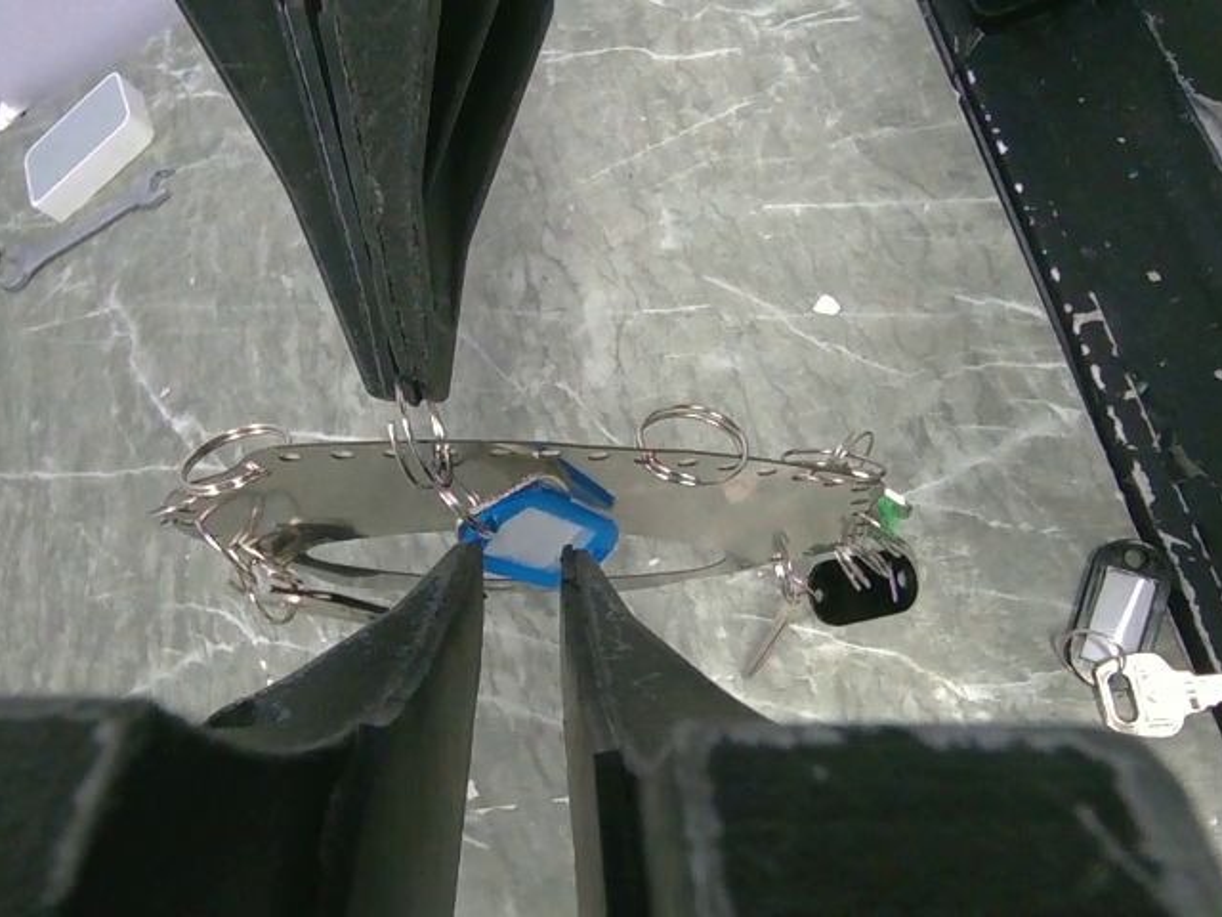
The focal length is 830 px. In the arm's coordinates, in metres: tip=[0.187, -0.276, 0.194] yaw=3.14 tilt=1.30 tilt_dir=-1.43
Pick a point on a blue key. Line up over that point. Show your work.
Blue key: pixel (531, 535)
Going straight down, the gripper lands at: (759, 678)
Error right in the image ≈ -0.005 m
Error up in the image ≈ 0.008 m
Image right, in the arm's axes = (cos(yaw), sin(yaw)) = (cos(3.14), sin(3.14)) = (-1.000, 0.002)
Image up, in the arm's axes = (-sin(yaw), cos(yaw)) = (-0.002, -1.000)
Move = error right × image right + error up × image up = -0.005 × (-1.000, 0.002) + 0.008 × (-0.002, -1.000) = (0.005, -0.008) m
New position = tip + move = (0.187, -0.276) + (0.005, -0.008) = (0.192, -0.284) m
Length of the move = √(0.005² + (-0.008)²) = 0.009 m
Lined up to begin with (within 0.02 m)? 0.009 < 0.02, so yes
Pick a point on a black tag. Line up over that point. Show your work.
Black tag: pixel (844, 593)
Going straight down, the gripper lands at: (759, 678)
Error right in the image ≈ 0.034 m
Error up in the image ≈ 0.027 m
Image right, in the arm's axes = (cos(yaw), sin(yaw)) = (cos(3.14), sin(3.14)) = (-1.000, 0.002)
Image up, in the arm's axes = (-sin(yaw), cos(yaw)) = (-0.002, -1.000)
Move = error right × image right + error up × image up = 0.034 × (-1.000, 0.002) + 0.027 × (-0.002, -1.000) = (-0.034, -0.027) m
New position = tip + move = (0.187, -0.276) + (-0.034, -0.027) = (0.153, -0.303) m
Length of the move = √((-0.034)² + (-0.027)²) = 0.043 m
Lined up to begin with (within 0.02 m)? 0.043 ≥ 0.02, so no
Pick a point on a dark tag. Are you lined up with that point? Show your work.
Dark tag: pixel (1127, 612)
Going straight down, the gripper lands at: (759, 678)
Error right in the image ≈ 0.118 m
Error up in the image ≈ 0.014 m
Image right, in the arm's axes = (cos(yaw), sin(yaw)) = (cos(3.14), sin(3.14)) = (-1.000, 0.002)
Image up, in the arm's axes = (-sin(yaw), cos(yaw)) = (-0.002, -1.000)
Move = error right × image right + error up × image up = 0.118 × (-1.000, 0.002) + 0.014 × (-0.002, -1.000) = (-0.118, -0.014) m
New position = tip + move = (0.187, -0.276) + (-0.118, -0.014) = (0.069, -0.290) m
Length of the move = √((-0.118)² + (-0.014)²) = 0.119 m
Lined up (within 0.02 m)? 0.119 ≥ 0.02, so no
